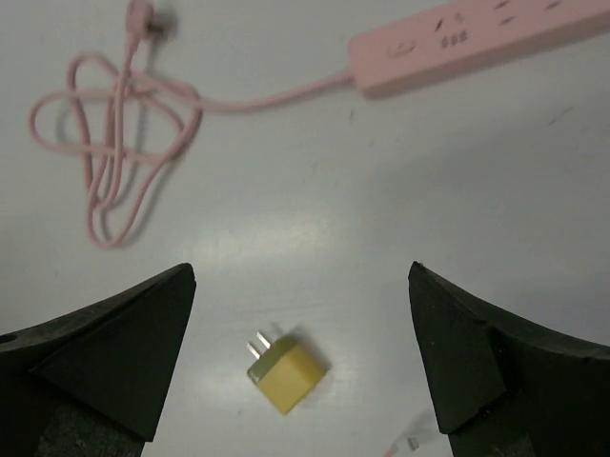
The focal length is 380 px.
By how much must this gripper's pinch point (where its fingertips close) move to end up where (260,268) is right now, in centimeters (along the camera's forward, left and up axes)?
(17.6, 4.0, -1.8)

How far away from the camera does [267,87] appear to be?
0.341 meters

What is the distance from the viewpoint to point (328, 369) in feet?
0.984

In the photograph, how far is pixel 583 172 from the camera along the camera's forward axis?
0.261m

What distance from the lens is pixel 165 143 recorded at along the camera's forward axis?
369 mm

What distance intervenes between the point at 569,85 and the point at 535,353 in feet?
0.925

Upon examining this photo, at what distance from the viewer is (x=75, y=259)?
15.28 inches

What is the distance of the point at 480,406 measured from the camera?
0.275 feet

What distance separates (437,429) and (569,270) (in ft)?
0.486

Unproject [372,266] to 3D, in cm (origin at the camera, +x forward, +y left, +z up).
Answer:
(29.8, -4.7, -3.1)

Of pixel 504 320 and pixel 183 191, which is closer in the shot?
pixel 504 320

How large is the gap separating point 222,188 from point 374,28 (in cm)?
19.3

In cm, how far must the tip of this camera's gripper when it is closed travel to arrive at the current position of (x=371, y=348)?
17.0

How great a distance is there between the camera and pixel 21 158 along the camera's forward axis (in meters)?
0.426

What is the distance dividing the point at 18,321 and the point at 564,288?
520 mm

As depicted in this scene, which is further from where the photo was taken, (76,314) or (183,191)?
(183,191)

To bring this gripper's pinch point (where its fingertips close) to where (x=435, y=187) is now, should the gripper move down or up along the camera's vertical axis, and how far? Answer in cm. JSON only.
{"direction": "up", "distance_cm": 4.9}

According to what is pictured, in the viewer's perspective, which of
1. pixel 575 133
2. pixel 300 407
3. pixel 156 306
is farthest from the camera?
pixel 300 407

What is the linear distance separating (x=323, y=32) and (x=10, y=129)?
38.4 centimetres

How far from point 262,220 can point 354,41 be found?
6.46 inches

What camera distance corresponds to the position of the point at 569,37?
0.262 meters

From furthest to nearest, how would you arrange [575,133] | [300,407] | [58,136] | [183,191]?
[58,136], [183,191], [300,407], [575,133]

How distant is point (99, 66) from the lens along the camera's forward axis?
1.329 ft

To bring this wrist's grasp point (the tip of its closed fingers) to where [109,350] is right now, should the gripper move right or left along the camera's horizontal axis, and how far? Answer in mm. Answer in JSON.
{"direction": "left", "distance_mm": 44}

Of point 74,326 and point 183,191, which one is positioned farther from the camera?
point 183,191

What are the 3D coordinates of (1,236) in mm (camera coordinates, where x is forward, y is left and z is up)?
(424, 357, -11)

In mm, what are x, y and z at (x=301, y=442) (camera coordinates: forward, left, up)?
(301, 9, -175)
